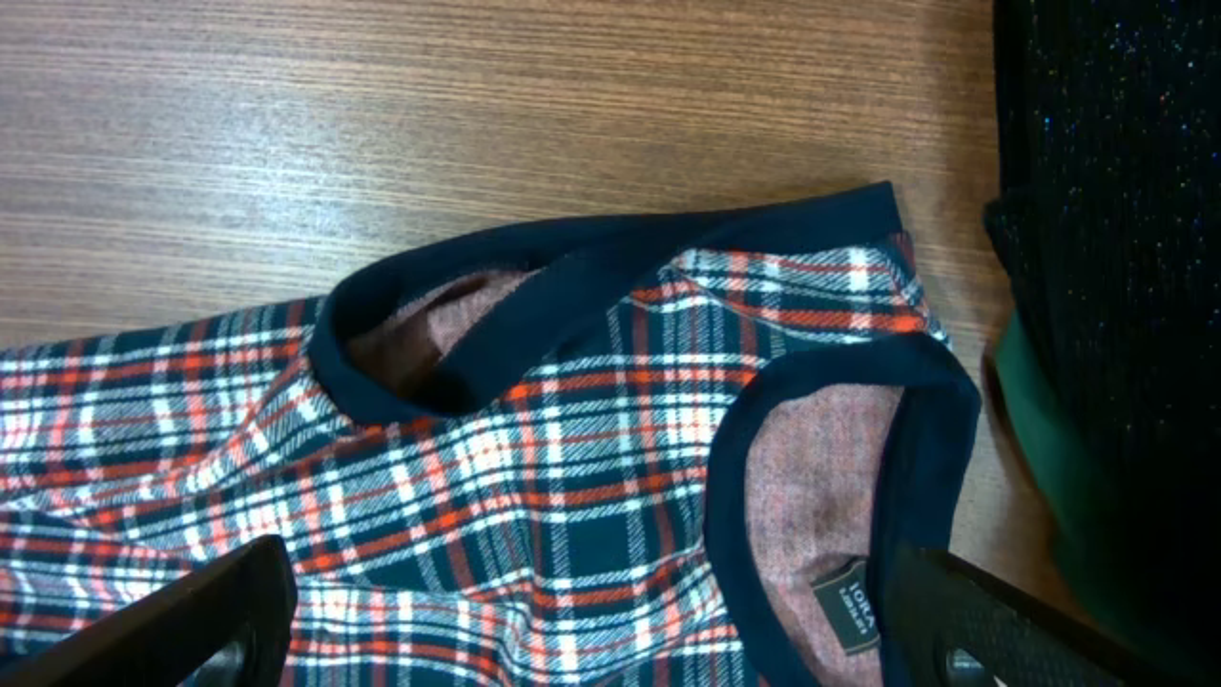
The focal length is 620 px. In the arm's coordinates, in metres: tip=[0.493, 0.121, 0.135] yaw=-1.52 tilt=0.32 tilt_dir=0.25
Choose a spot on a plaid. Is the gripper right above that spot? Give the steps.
Plaid: at (489, 531)
Where the gripper would land: (629, 399)
Gap right in the picture ≈ -0.051 m
Gap up in the picture ≈ -0.049 m
Picture right, in the arm's axes = (cos(yaw), sin(yaw)) = (cos(-1.52), sin(-1.52)) = (0.051, -0.999)
Picture up, in the arm's axes = (-sin(yaw), cos(yaw)) = (0.999, 0.051)
Move = gap right × picture right + gap up × picture up = -0.051 × (0.051, -0.999) + (-0.049) × (0.999, 0.051) = (-0.052, 0.048) m
Target = tip + move = (0.493, 0.121) + (-0.052, 0.048) = (0.441, 0.169) m
Distance to move = √((-0.052)² + 0.048²) = 0.071 m
Lined up (within 0.02 m)? 0.071 ≥ 0.02, so no
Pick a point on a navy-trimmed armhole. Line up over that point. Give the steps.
Navy-trimmed armhole: at (905, 361)
Where the gripper would land: (629, 399)
Gap right in the picture ≈ 0.091 m
Gap up in the picture ≈ 0.015 m
Picture right, in the arm's axes = (cos(yaw), sin(yaw)) = (cos(-1.52), sin(-1.52)) = (0.051, -0.999)
Picture up, in the arm's axes = (-sin(yaw), cos(yaw)) = (0.999, 0.051)
Move = gap right × picture right + gap up × picture up = 0.091 × (0.051, -0.999) + 0.015 × (0.999, 0.051) = (0.020, -0.090) m
Target = tip + move = (0.493, 0.121) + (0.020, -0.090) = (0.513, 0.031) m
Distance to move = √(0.020² + (-0.090)²) = 0.092 m
Lined up before moving (within 0.02 m)? 0.092 ≥ 0.02, so no
